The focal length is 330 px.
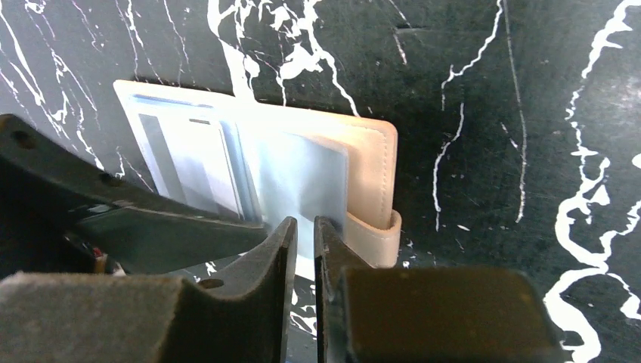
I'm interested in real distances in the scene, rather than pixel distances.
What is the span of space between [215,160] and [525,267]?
5.71 inches

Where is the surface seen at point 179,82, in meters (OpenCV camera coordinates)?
(-0.071, -0.051, 0.162)

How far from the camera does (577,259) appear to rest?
0.371 ft

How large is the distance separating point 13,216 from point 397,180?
14.9cm

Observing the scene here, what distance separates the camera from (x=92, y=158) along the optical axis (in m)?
0.256

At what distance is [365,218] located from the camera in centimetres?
14.6

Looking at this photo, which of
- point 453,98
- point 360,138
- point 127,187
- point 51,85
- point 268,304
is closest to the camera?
point 268,304

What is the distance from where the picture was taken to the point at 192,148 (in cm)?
16.8

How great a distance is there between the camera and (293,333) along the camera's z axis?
0.831 feet

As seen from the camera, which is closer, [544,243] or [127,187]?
[544,243]

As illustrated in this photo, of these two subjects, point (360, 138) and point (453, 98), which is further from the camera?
point (360, 138)

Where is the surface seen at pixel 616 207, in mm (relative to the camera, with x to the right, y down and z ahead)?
(90, 7, 99)

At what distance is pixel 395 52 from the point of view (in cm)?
10.6

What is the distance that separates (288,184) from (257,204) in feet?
0.091

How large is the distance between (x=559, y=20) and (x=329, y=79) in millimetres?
70

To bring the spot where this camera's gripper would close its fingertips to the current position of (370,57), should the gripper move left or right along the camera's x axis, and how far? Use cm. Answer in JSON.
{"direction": "right", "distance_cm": 2.4}

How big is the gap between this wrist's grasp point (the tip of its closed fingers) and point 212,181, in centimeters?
5.9

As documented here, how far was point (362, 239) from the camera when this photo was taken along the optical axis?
0.146 meters

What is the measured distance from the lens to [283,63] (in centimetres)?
12.8

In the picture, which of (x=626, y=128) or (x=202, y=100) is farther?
(x=202, y=100)

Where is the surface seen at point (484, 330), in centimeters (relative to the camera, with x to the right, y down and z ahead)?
(1.5, 1.4, 3.0)

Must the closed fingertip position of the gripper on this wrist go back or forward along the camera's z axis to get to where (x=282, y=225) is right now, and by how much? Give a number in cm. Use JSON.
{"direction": "back", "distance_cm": 2.0}

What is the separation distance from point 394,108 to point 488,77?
3.1 centimetres

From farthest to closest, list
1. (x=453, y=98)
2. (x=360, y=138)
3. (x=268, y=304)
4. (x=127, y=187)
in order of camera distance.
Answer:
(x=127, y=187)
(x=360, y=138)
(x=453, y=98)
(x=268, y=304)

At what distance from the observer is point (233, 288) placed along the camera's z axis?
2.71 inches

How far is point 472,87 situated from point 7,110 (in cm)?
37.4

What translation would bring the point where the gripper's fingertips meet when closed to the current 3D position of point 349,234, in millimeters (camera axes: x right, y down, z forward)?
(21, 5, 1)
